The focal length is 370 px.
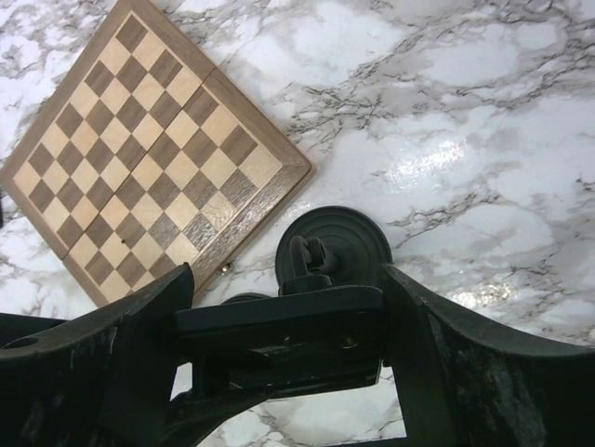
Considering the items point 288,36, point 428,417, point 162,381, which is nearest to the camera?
point 428,417

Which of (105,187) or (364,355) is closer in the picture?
(364,355)

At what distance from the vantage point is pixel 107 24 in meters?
0.398

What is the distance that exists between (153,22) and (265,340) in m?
0.388

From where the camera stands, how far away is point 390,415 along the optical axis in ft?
1.183

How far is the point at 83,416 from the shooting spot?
0.246ft

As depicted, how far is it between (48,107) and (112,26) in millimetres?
123

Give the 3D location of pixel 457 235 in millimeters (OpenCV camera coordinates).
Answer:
(146, 9, 337)

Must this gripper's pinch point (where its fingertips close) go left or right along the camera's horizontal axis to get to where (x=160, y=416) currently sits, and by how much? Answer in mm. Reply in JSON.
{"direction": "left", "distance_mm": 38}

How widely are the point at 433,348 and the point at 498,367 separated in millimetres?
28

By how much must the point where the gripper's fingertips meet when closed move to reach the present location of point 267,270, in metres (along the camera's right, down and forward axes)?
(-0.028, 0.028, 0.238)

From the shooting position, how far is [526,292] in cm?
32.4

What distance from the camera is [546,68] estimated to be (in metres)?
0.312

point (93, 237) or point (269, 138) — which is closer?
point (269, 138)

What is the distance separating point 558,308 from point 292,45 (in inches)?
13.86

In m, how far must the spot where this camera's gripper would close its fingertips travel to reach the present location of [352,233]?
0.209

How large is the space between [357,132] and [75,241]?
13.40 inches

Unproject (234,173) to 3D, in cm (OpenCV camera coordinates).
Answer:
(-6.5, -5.2, 36.5)

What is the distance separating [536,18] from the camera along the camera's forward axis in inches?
12.30

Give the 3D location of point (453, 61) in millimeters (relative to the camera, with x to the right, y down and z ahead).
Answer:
(140, -150, 332)

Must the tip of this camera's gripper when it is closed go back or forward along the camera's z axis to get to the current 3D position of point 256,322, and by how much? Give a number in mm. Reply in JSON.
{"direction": "back", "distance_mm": 34}

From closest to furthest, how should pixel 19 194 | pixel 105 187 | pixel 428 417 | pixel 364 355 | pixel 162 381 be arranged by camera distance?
pixel 428 417 → pixel 162 381 → pixel 364 355 → pixel 105 187 → pixel 19 194

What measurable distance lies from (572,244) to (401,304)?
28.7cm

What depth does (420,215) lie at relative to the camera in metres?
0.345

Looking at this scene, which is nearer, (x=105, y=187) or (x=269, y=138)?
(x=269, y=138)

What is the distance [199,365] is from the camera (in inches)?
5.46

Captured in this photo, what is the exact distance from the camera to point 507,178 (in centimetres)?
32.4
